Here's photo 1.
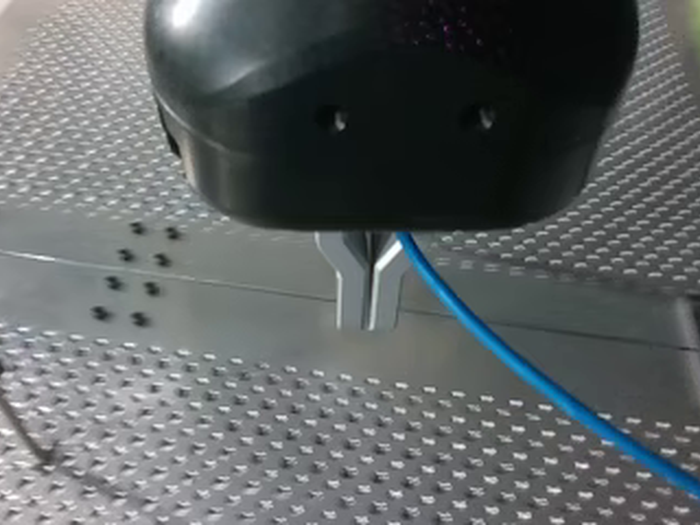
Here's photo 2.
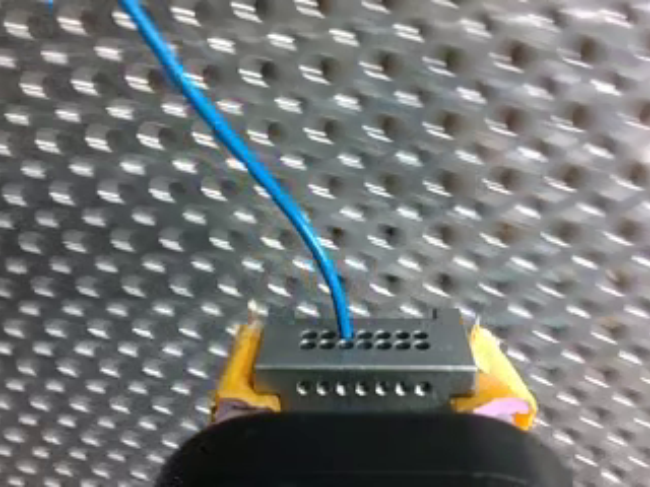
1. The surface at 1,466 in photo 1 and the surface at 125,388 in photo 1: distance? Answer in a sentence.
The distance is about 9.1 centimeters.
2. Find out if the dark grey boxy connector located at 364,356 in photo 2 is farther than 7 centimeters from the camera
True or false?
true
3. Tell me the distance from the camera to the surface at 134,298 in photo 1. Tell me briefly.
50.7 centimeters.
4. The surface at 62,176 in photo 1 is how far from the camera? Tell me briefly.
59.1 centimeters, roughly.
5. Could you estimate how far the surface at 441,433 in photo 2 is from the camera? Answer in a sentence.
The depth is 8.0 centimeters.
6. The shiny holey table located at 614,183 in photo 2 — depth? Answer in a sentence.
Its depth is about 19.6 centimeters.
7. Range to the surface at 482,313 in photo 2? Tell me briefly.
Close to 22.5 centimeters.
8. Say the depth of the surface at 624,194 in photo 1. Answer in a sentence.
It's roughly 62.3 centimeters from the lens.
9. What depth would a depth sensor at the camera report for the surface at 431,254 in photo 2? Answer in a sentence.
The camera is 21.8 centimeters from the surface at 431,254 in photo 2.
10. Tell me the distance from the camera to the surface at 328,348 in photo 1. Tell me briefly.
About 48.9 centimeters.
